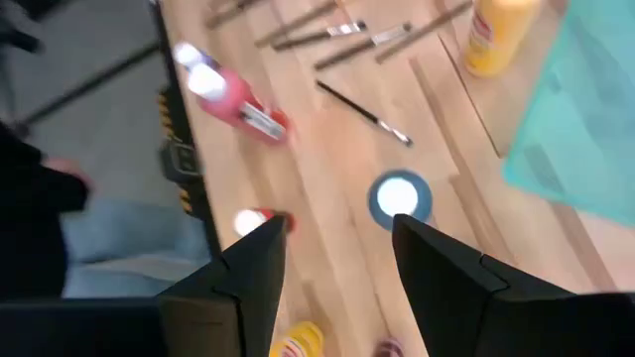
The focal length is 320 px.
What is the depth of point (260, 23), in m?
0.475
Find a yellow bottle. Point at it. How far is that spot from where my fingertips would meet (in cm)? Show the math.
Where the fingertips would meet: pixel (347, 232), depth ≈ 10.9 cm
Yellow bottle: pixel (503, 16), depth ≈ 26.0 cm
Forward = object depth − fingertip depth = 26.0 − 10.9 = 15.1 cm
Right of the fingertips ≈ 14.3 cm
Down from the fingertips ≈ -15.0 cm
Total distance = √(forward² + right² + down²) = √(15.1² + 14.3² + (-15.0)²) = 25.6 cm
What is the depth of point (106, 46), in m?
1.766
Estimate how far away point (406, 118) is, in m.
0.392
